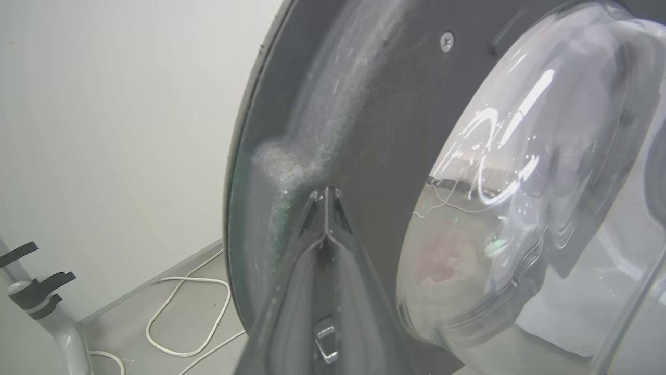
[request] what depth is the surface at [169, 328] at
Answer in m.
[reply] The camera is 0.682 m from the surface at [169, 328].
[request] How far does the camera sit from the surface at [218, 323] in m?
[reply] 0.689 m from the camera.
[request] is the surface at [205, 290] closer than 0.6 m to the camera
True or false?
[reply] false
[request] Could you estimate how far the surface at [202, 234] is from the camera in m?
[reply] The camera is 0.783 m from the surface at [202, 234].
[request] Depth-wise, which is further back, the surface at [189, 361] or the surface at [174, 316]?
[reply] The surface at [174, 316] is the more distant one.
